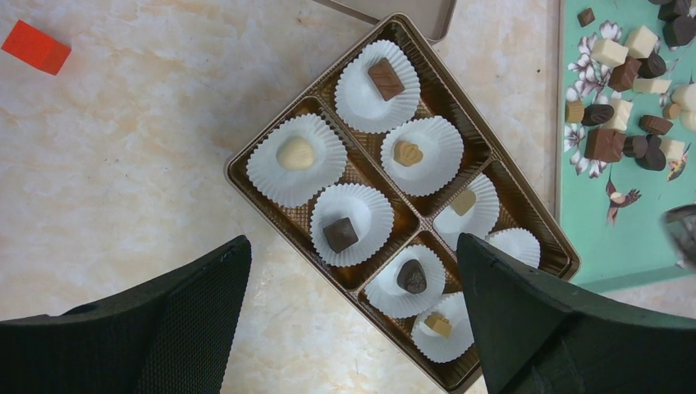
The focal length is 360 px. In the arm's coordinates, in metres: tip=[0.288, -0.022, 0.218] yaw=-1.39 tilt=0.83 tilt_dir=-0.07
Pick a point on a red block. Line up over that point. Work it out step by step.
Red block: pixel (29, 44)
Spot straight below the gripper: (302, 204)
Offset right in the image ≈ -0.198 m
Offset up in the image ≈ 0.120 m
Image right, in the arm's axes = (cos(yaw), sin(yaw)) = (cos(-1.39), sin(-1.39)) = (0.180, -0.984)
Image up, in the arm's axes = (-sin(yaw), cos(yaw)) = (0.984, 0.180)
Move = offset right * image right + offset up * image up = -0.198 * (0.180, -0.984) + 0.120 * (0.984, 0.180) = (0.082, 0.216) m
New position = tip + move = (0.288, -0.022) + (0.082, 0.216) = (0.370, 0.194) m
Distance to move = sqrt(0.082^2 + 0.216^2) = 0.231 m
Lined up already (within 0.02 m)? 0.231 >= 0.02, so no
